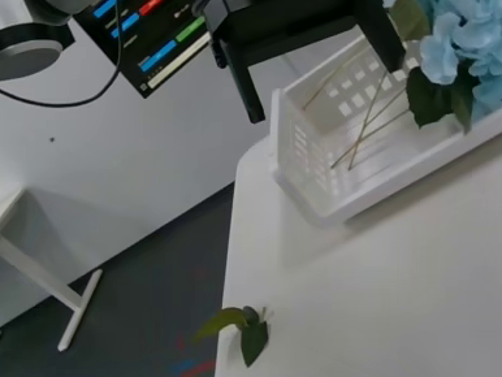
Input: Does nudging the drooping leaf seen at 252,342 on its left side, as the camera sees it, move it closer or farther, relative to the blue flower seen at 440,59?
A. farther
B. closer
Output: B
Input: If a tool sweeps the drooping leaf leftward in the camera image, does the drooping leaf get closer to the blue flower seen at 440,59?
A. no
B. yes
Output: A
